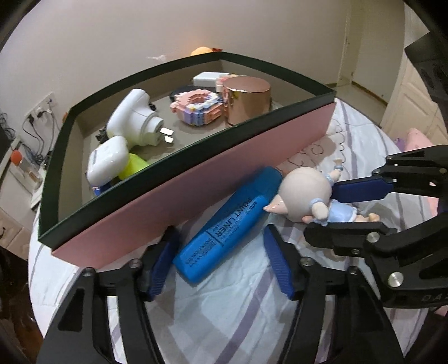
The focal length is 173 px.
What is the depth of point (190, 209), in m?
0.116
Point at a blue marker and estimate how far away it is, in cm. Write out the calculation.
Pixel: (230, 221)
Edges: (217, 211), (244, 237)
Size in pixels = √((244 − 217)² + (237 − 211)²) = 37 px
True size ≈ 2.5 cm
Distance from the camera = focal length × true size / size in pixels = 173 × 2.5 / 37 = 11.7 cm
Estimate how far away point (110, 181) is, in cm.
12.3
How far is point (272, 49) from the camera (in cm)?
113.4
